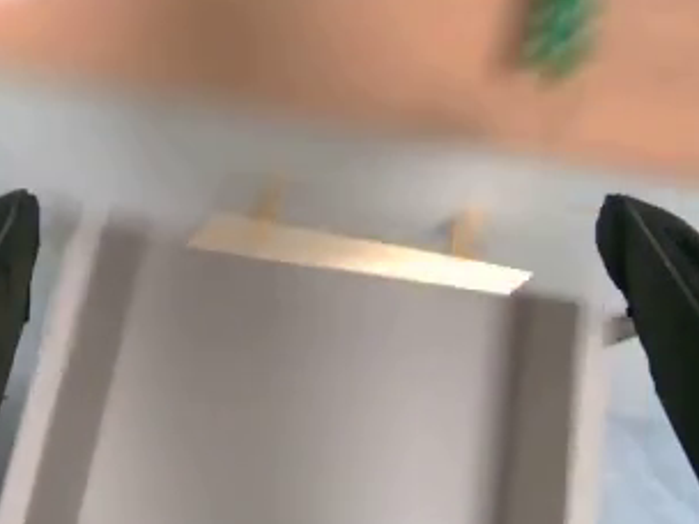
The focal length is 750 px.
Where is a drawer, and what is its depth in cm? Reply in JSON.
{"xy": [309, 449], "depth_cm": 60.3}
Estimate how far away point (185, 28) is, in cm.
24.5
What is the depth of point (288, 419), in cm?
61.1
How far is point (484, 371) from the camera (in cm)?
61.7
